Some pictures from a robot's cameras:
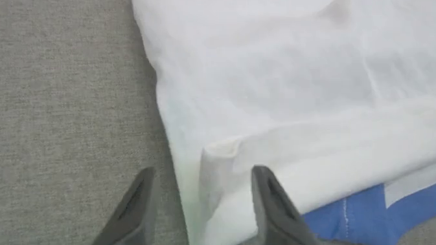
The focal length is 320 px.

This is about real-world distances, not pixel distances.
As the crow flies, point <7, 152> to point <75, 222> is 4.8cm.
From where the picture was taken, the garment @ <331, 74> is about 21.2cm away.
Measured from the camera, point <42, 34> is 19.1cm away.
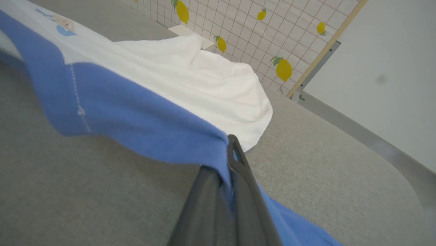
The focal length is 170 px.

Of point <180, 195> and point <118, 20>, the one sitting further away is point <118, 20>.
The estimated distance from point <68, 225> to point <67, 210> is 1.3cm.
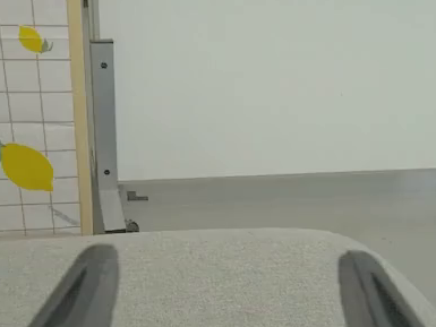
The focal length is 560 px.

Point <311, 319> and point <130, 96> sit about 77.2cm from each other.
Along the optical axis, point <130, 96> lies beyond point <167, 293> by 68.5cm.
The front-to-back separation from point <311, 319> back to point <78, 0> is 43.7cm.
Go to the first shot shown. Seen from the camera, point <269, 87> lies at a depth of 19.4cm.
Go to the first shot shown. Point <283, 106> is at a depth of 19.6cm.
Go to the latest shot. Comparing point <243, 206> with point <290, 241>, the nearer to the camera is point <290, 241>.
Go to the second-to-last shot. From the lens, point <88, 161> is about 16.4cm away.
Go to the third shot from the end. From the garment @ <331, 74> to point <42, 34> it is 18.1cm.
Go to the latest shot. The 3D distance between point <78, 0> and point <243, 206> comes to 61.3cm.
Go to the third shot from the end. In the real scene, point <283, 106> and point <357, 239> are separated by 8.5cm, point to point.
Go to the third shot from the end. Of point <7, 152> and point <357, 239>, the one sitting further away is point <357, 239>.
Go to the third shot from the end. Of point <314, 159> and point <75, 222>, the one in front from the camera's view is point <75, 222>.
